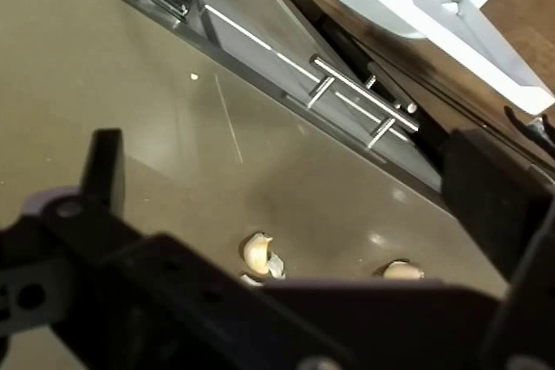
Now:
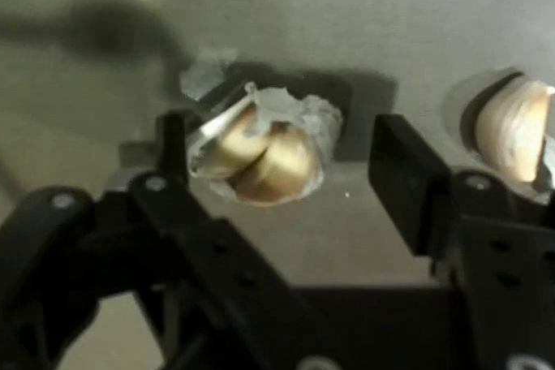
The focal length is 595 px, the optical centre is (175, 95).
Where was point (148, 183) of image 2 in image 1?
on the gripper
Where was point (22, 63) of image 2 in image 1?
hidden
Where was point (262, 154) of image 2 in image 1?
hidden
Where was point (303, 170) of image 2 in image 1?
hidden
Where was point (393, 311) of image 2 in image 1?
on the gripper
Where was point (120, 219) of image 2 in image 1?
on the gripper
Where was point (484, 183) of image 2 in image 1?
on the gripper
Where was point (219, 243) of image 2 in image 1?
on the gripper
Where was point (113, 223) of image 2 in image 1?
on the gripper
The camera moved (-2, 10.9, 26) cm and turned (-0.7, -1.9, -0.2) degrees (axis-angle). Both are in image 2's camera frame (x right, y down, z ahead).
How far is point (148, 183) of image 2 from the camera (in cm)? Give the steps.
Same point in image 1: it moves with the camera, so can't triangulate
Depth ~ 12.3 cm
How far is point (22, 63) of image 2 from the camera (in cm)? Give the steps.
Same point in image 1: hidden, so can't triangulate
Depth ~ 17.1 cm
